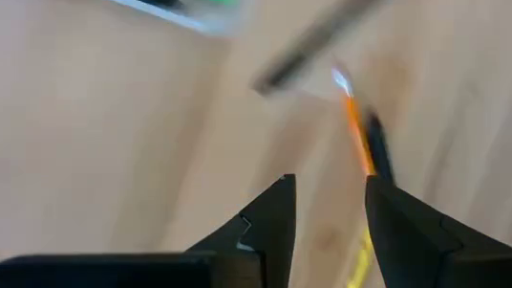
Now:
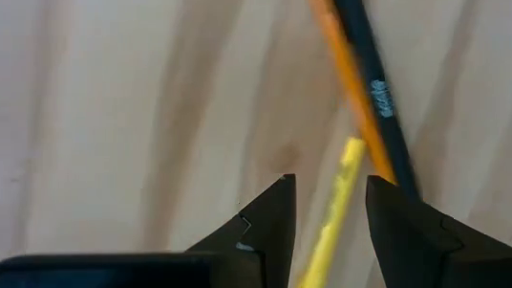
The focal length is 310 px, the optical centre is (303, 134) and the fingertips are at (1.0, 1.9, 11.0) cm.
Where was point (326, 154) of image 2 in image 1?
[354, 234]
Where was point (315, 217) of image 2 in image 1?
[343, 278]
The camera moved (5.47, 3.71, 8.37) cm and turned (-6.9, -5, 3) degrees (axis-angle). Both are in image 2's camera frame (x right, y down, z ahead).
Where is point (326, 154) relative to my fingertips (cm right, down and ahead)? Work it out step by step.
In image 1: (354, 234)
Lens distortion: small
Corrected for the turn = (354, 234) rotated by (6.9, 5, -3) degrees = (384, 192)
Disparity in x = 384 - 326 = 58 px
Pixels from centre = 384 - 303 = 81 px
Depth = (focal length × move right - pixels from centre × move ahead) / disparity = (310 × 5.47 - 81 × 8.37) / 58 = (1695.7 - 677.97) / 58 = 1017.73 / 58 = 17.5 cm
Right of the camera = (x - centre x) × depth / focal length = (326 - 303) × 17.5 / 310 = 1.3 cm
Down from the camera = (y - centre y) × depth / focal length = (154 - 134) × 17.5 / 310 = 1.1 cm
Offset = (right, down, depth) - fingertips = (1.3, 1.1, 17.5) - (1.0, 1.9, 11.0) = (0.3, -0.8, 6.5) cm
Between the fingers? no
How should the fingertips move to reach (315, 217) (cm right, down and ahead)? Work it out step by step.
In image 1: (343, 278)
Lens distortion: small
Corrected for the turn = (343, 278) rotated by (6.9, 5, -3) degrees = (375, 234)
Disparity in x = 375 - 315 = 60 px
Pixels from centre = 375 - 303 = 72 px
Depth = (focal length × move right - pixels from centre × move ahead) / disparity = (310 × 5.47 - 72 × 8.37) / 60 = (1695.7 - 602.64) / 60 = 1093.06 / 60 = 18.2 cm
Right of the camera = (x - centre x) × depth / focal length = (315 - 303) × 18.2 / 310 = 0.7 cm
Down from the camera = (y - centre y) × depth / focal length = (217 - 134) × 18.2 / 310 = 4.9 cm
Offset = (right, down, depth) - fingertips = (0.7, 4.9, 18.2) - (1.0, 1.9, 11.0) = (-0.3, 3.0, 7.2) cm
Between the fingers? no
